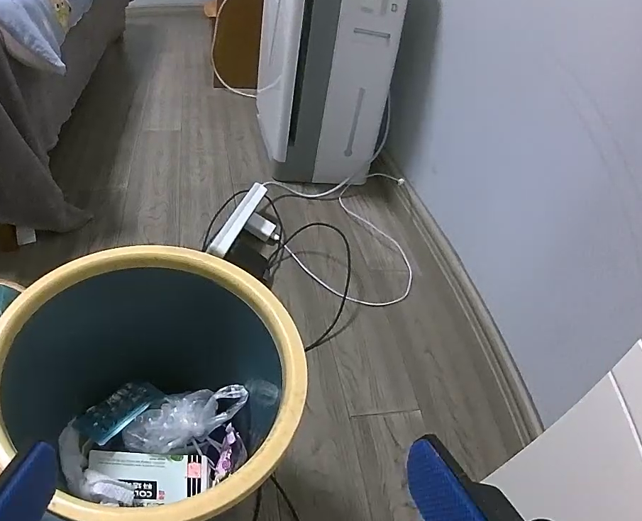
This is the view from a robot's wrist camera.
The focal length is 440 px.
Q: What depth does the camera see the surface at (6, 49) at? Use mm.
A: 527
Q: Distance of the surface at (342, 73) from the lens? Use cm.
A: 87.1
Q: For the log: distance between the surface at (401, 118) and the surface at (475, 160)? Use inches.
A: 11.8
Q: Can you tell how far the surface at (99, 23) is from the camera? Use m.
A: 1.229
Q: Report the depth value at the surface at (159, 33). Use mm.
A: 2065
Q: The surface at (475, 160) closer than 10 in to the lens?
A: No
